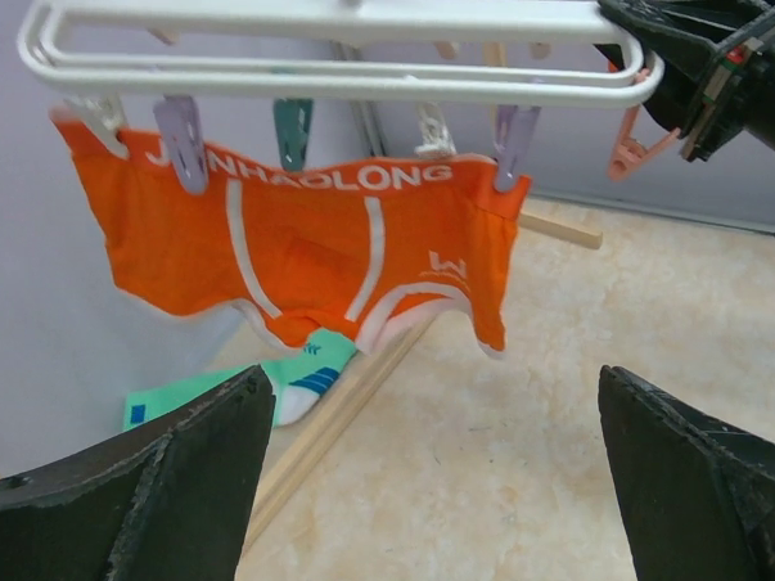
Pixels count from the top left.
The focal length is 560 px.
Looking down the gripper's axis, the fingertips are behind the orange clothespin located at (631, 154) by 230 millimeters.
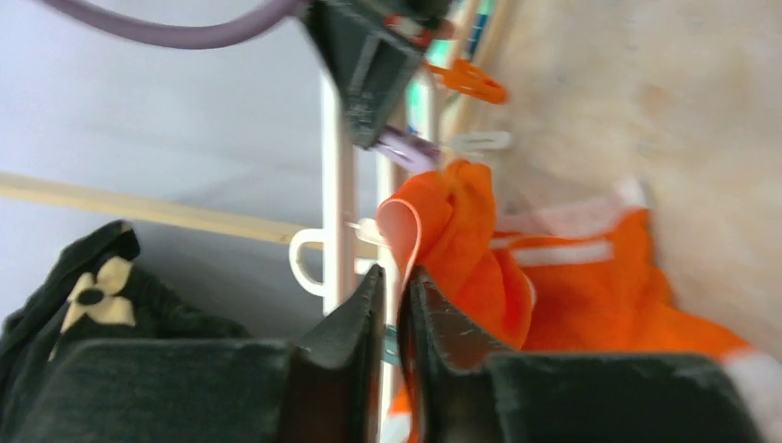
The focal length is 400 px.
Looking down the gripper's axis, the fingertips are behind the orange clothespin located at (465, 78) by 209 millimeters.
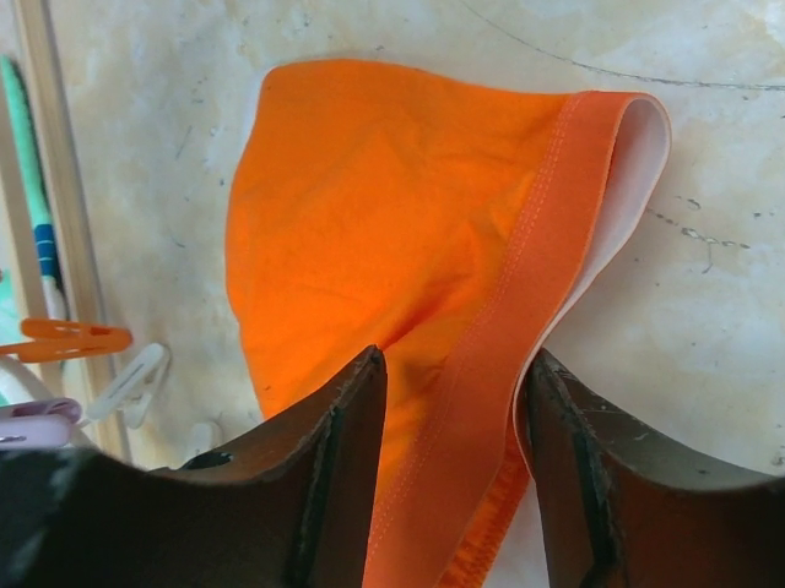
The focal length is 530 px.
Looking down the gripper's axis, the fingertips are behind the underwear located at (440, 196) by 63 millimeters.
